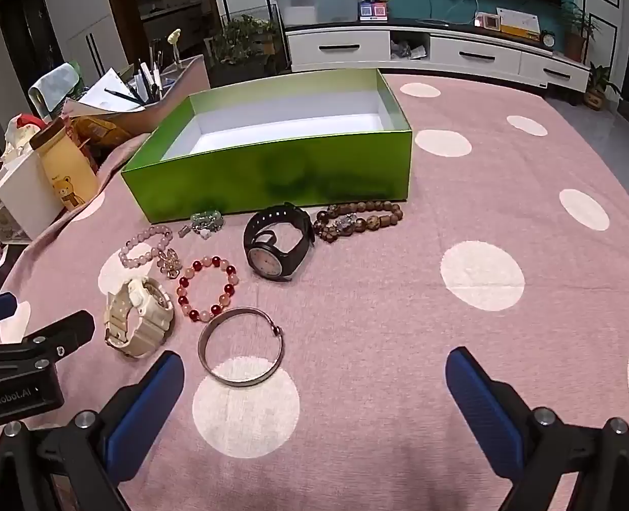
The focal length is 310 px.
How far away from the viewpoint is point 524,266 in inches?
8.61

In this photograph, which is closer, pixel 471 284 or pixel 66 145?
pixel 471 284

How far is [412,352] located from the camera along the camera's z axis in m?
0.189

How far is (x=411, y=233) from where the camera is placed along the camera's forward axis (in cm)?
25.8

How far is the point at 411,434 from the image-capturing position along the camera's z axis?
0.154m

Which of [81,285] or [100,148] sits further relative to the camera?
[100,148]

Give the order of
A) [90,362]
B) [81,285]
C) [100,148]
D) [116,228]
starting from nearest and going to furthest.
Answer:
[90,362]
[81,285]
[116,228]
[100,148]

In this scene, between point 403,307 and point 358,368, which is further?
point 403,307

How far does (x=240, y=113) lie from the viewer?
41.7 centimetres

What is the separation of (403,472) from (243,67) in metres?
1.907

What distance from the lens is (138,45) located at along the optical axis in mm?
1909

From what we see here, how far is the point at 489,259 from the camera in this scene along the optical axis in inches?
9.01

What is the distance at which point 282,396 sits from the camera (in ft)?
0.597

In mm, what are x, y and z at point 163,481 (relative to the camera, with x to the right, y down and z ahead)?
(-98, 145, 144)

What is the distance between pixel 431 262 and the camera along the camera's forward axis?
23.5 centimetres

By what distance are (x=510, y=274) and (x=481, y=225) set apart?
0.058m

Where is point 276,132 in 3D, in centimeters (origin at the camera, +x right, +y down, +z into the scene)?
(-5.3, -17.1, 40.8)

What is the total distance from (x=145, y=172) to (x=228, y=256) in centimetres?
11.8

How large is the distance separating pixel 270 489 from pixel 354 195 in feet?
0.800

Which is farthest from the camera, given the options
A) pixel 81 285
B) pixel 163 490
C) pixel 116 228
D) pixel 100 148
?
pixel 100 148

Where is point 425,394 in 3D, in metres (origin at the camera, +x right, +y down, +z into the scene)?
(0.068, 0.085, 0.170)

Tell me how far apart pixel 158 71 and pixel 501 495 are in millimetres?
706

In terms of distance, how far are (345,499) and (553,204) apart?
1.087 ft
